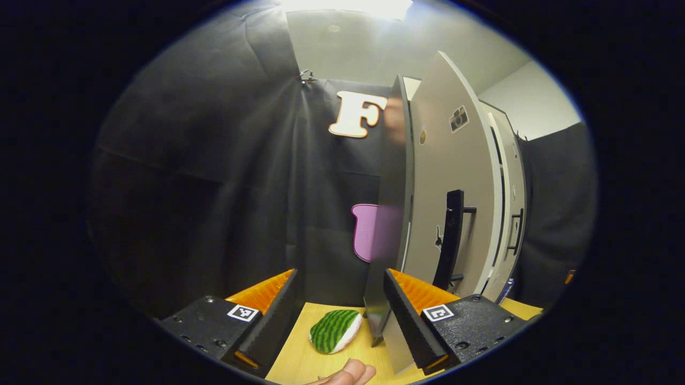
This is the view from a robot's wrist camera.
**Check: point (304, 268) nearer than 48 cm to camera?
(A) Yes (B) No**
B

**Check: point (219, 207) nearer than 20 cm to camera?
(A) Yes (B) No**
B

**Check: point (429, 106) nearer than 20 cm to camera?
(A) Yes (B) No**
B

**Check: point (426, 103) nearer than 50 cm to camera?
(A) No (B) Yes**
B

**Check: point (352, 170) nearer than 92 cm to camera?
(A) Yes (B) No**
A

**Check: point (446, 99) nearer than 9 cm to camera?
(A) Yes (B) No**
B

